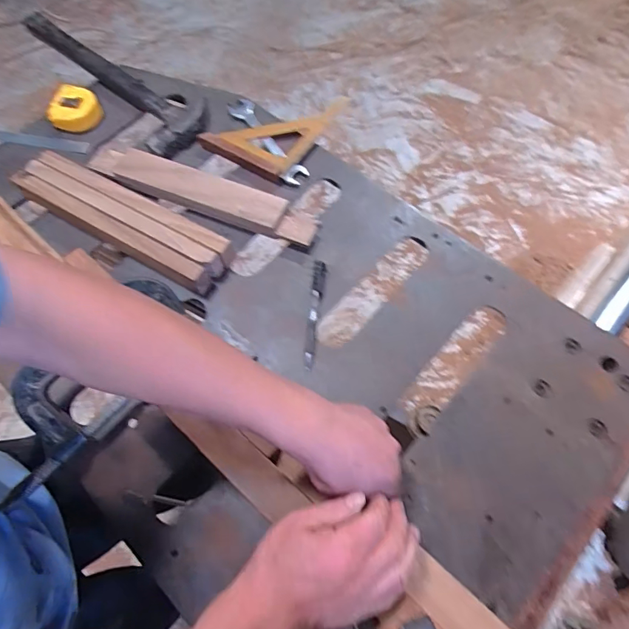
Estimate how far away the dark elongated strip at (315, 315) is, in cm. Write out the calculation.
Edge pixels: (321, 261), (309, 370)
Actual size ~ 13.1 cm
Apparent size = sqrt((321 - 309)**2 + (370 - 261)**2) = 110 px
Focal length ~ 450 px
Distance = focal length * actual size / apparent size = 450 * 13.1 / 110 = 53.6 cm
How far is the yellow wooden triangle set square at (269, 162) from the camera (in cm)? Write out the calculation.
Edge pixels: (197, 140), (347, 101)
Actual size ~ 22.4 cm
Apparent size = sqrt((347 - 197)**2 + (140 - 101)**2) = 155 px
Distance = focal length * actual size / apparent size = 450 * 22.4 / 155 = 65.0 cm
